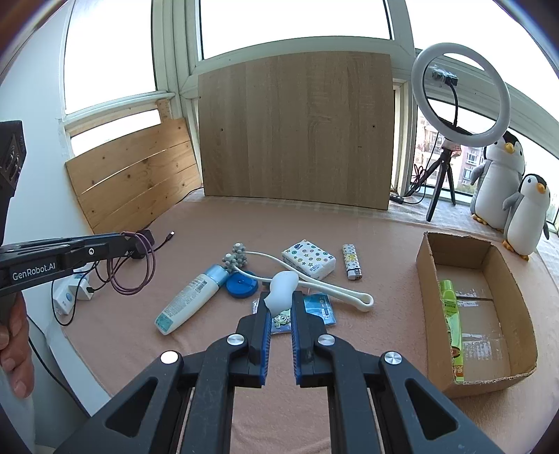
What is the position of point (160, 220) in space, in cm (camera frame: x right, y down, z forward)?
(-35.4, -6.5, 56.4)

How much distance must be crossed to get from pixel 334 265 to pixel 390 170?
0.301 m

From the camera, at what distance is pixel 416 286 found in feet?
0.972

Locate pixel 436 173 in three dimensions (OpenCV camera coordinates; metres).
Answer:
(0.424, -0.188, 0.453)

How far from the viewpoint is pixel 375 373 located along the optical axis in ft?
0.200

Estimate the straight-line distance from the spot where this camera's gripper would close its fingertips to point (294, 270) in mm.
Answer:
195

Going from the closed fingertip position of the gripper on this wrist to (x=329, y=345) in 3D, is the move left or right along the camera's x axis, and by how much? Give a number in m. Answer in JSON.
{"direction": "right", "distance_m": 0.017}

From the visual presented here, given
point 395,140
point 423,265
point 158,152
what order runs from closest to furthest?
point 423,265
point 395,140
point 158,152

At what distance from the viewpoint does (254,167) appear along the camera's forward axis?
572 millimetres

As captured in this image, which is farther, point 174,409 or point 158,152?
point 158,152

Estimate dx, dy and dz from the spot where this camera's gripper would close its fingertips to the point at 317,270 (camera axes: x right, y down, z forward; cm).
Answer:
(5.4, 0.6, 18.9)

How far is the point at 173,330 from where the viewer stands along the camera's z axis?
0.264 metres

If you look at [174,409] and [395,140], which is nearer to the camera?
[174,409]

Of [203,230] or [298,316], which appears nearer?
[298,316]

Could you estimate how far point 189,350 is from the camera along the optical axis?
24.7 centimetres

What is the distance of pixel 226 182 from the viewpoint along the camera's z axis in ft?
2.044

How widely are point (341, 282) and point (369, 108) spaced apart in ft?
1.320

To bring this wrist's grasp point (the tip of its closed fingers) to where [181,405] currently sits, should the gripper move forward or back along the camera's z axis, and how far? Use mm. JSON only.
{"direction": "back", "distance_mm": 77}

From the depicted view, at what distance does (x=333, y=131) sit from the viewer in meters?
0.461

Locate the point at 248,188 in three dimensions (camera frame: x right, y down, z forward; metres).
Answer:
(-0.091, -0.156, 0.607)

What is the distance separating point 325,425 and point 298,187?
51.8 cm

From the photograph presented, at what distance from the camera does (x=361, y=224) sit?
1.481 feet

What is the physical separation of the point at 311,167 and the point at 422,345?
18.11 inches

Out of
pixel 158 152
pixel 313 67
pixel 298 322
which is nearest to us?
pixel 298 322

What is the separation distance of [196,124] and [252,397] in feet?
2.606

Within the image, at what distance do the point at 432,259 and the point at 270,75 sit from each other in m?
0.553

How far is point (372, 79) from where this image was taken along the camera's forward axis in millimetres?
367
